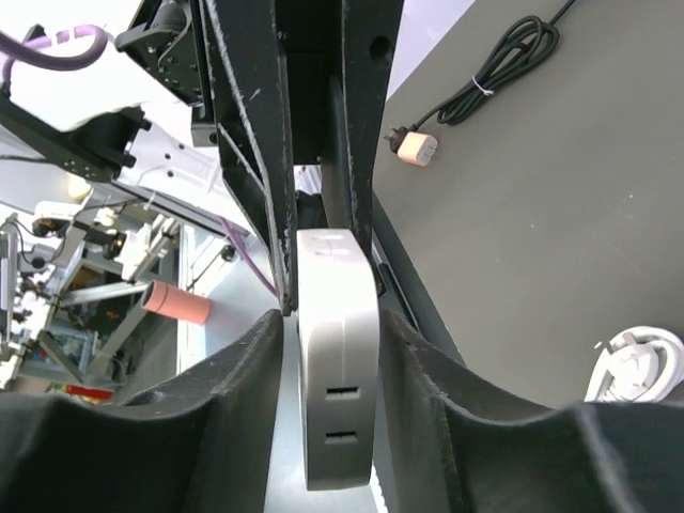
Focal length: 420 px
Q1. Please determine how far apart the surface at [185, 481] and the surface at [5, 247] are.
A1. 785 millimeters

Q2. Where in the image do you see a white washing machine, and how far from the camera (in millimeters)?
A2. white washing machine not visible

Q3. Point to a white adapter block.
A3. [340, 363]

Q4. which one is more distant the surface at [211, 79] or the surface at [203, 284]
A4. the surface at [203, 284]

